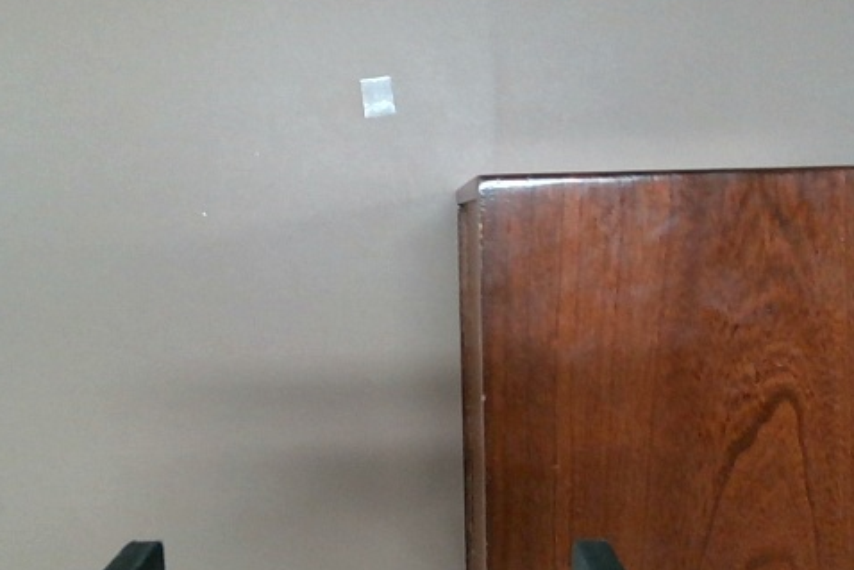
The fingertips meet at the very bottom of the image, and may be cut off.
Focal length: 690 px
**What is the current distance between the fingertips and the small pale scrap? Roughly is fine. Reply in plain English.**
That's about 44 cm.

